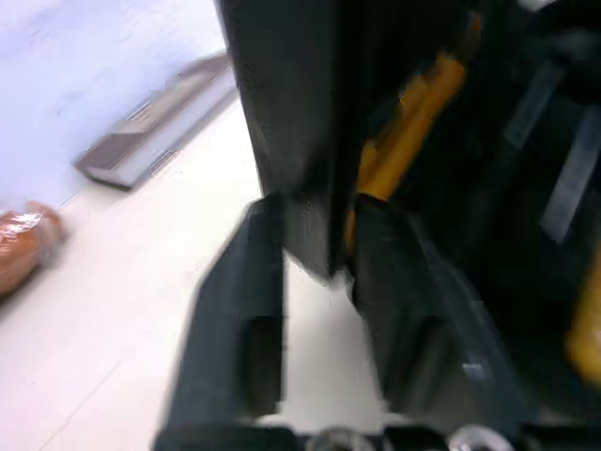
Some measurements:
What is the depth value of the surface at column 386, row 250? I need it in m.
Seen from the camera, the surface at column 386, row 250 lies at a depth of 0.071 m.
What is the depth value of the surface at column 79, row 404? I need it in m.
Seen from the camera, the surface at column 79, row 404 lies at a depth of 0.226 m.
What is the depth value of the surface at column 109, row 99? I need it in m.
Seen from the camera, the surface at column 109, row 99 lies at a depth of 0.552 m.
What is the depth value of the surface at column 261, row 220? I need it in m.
Seen from the camera, the surface at column 261, row 220 lies at a depth of 0.079 m.
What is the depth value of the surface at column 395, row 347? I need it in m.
Seen from the camera, the surface at column 395, row 347 lies at a depth of 0.066 m.
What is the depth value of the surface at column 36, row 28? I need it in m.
Seen from the camera, the surface at column 36, row 28 lies at a depth of 0.487 m.
